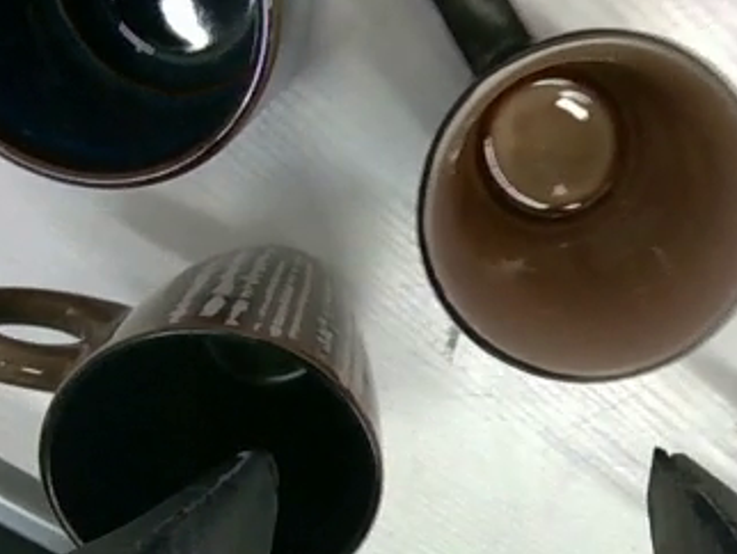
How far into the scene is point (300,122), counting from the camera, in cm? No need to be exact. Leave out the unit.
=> 24
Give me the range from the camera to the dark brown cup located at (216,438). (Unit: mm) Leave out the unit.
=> 237
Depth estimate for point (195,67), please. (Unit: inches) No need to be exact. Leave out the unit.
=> 9
